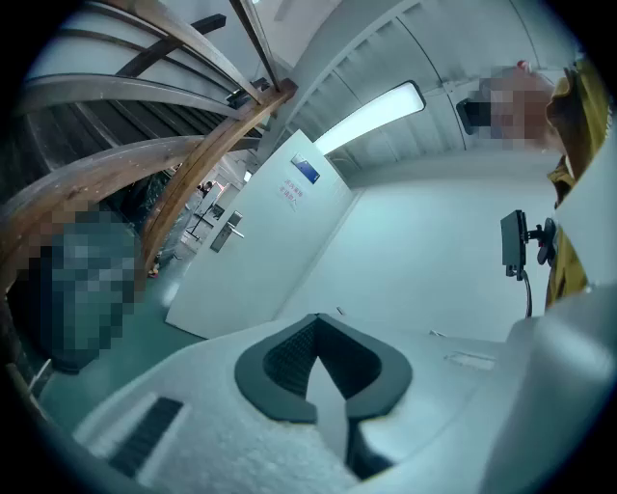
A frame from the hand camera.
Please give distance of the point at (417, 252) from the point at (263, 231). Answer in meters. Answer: 1.119 m
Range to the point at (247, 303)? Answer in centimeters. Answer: 118.5 cm
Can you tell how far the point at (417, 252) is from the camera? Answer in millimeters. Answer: 801 mm
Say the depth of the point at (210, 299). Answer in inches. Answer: 40.3 in
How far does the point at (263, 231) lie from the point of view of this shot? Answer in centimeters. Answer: 113.4 cm
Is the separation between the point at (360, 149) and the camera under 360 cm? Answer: yes
